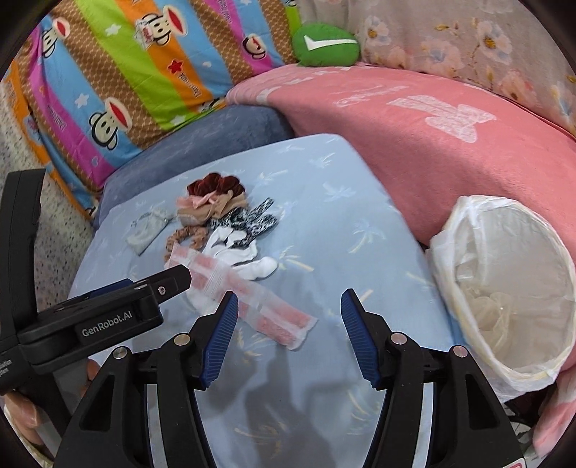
- How far off is the pink blanket at (432, 137) from whoever took this picture (inches)? Don't guess: give "unknown" if it isn't shown.
- 11.3 inches
